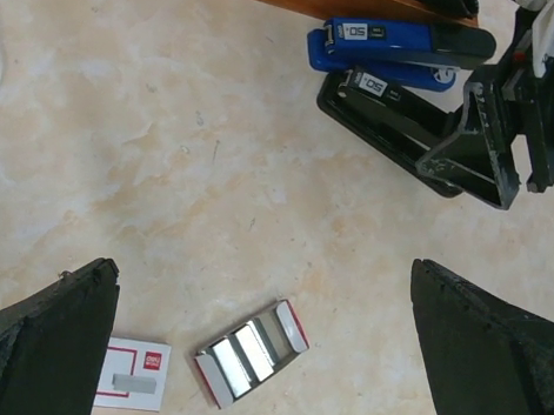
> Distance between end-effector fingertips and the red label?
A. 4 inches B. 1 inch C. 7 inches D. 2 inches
C
